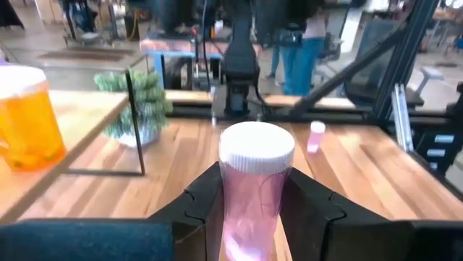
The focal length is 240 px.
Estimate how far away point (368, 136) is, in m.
0.550
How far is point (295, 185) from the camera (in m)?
0.081
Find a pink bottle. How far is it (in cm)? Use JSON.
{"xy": [256, 148], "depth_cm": 8.9}
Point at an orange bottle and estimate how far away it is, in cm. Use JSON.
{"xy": [32, 149], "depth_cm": 17.9}
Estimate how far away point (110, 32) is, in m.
4.917
